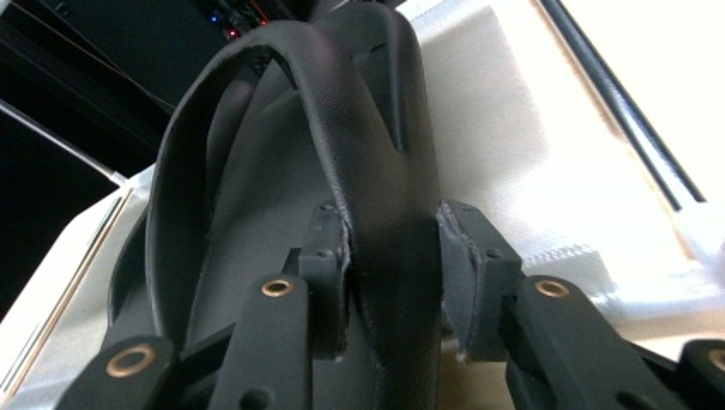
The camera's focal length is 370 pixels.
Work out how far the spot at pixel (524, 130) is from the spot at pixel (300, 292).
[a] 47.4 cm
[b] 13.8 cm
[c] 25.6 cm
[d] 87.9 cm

[b]

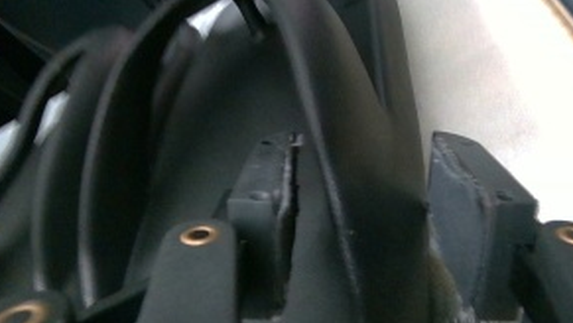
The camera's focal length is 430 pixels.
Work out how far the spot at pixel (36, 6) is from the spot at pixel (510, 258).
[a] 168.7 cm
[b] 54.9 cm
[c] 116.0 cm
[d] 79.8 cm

[a]

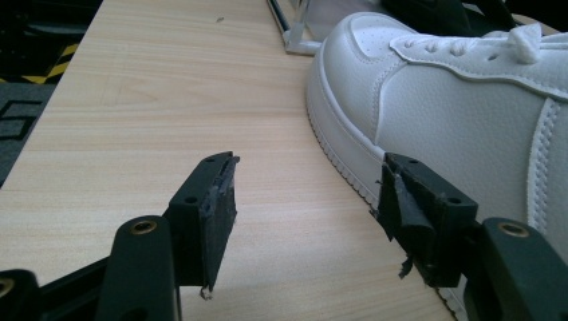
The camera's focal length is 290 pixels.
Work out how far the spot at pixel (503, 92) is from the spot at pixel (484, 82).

0.9 cm

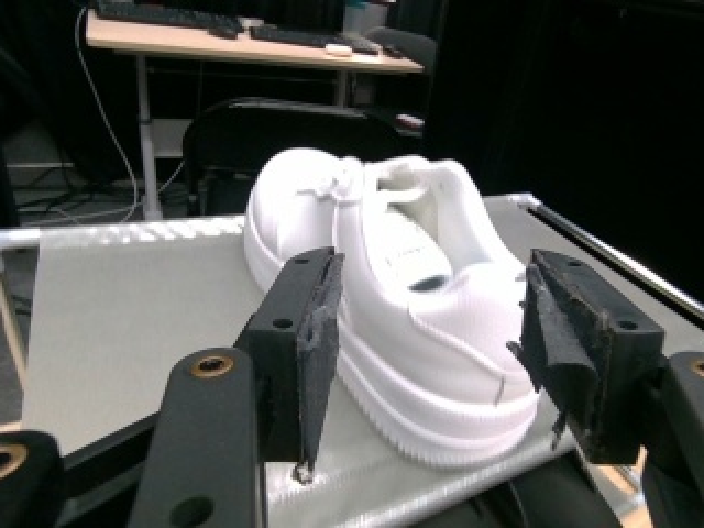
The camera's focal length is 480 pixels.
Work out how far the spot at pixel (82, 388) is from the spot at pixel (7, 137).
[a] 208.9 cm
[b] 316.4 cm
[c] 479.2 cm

[a]

